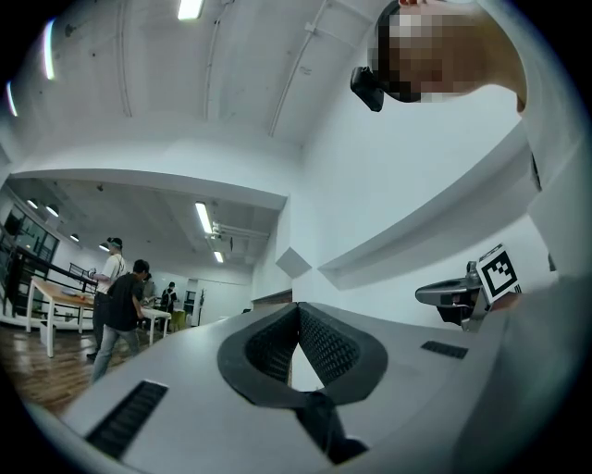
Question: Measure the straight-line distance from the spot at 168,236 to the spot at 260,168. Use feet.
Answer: About 18.2 feet.

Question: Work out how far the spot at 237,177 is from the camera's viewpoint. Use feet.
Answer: 3.9 feet.

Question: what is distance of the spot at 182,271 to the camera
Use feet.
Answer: 16.0 feet.

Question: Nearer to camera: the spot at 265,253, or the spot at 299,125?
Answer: Pretty sure it's the spot at 299,125.

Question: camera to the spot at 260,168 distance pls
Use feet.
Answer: It's about 4.4 feet away.

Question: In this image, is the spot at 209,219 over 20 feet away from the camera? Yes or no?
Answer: no

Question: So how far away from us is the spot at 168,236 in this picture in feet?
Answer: Roughly 14.2 feet.

